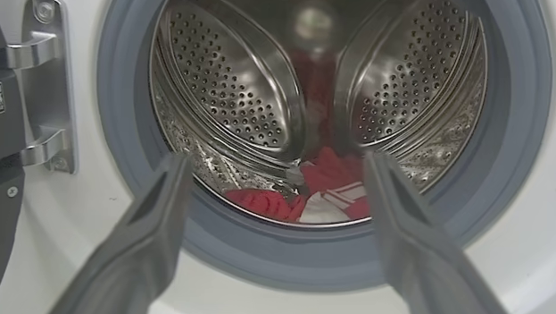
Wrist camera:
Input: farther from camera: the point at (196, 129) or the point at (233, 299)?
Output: In terms of distance to the camera, between the point at (196, 129) and the point at (233, 299) the larger belongs to the point at (196, 129).
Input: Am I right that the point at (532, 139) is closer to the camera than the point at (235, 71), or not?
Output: Yep
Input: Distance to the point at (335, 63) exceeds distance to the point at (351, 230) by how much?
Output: With the point at (351, 230) set to zero depth, the point at (335, 63) sits at 0.26 m.
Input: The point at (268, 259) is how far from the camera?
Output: The range from the camera to the point at (268, 259) is 0.41 m.
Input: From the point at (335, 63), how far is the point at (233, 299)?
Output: Measured point to point, the point at (335, 63) and the point at (233, 299) are 0.43 m apart.
